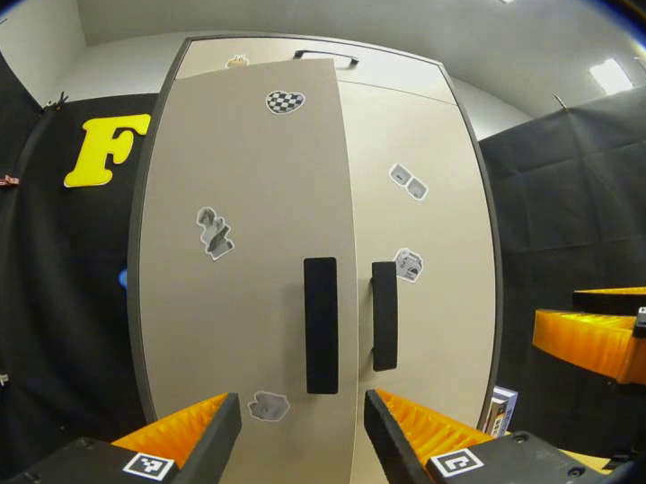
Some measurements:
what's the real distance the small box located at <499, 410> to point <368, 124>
The distance from the small box located at <499, 410> to point <368, 124> is 0.71 m.
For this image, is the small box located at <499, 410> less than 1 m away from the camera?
yes
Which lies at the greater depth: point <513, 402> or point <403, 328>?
Seen from the camera, of point <513, 402> and point <403, 328> the further one is point <513, 402>.
